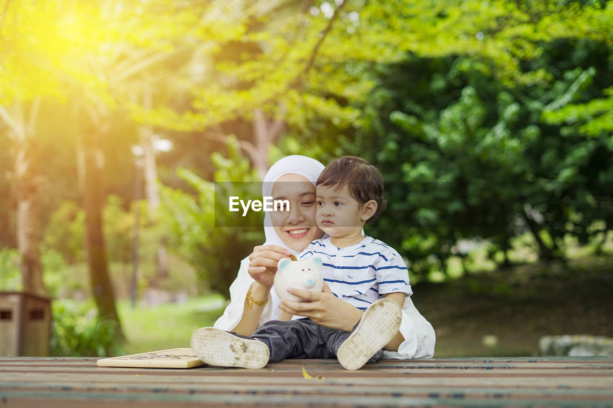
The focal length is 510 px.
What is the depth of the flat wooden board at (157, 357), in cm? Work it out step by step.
Edge pixels: (96, 361), (204, 362)
Real size: about 36.0 cm
Size in the image = sqrt((204 - 96)^2 + (362 - 361)^2) = 108 px
Distance = focal length * real size / size in the image = 510 * 36.0 / 108 = 170.0 cm
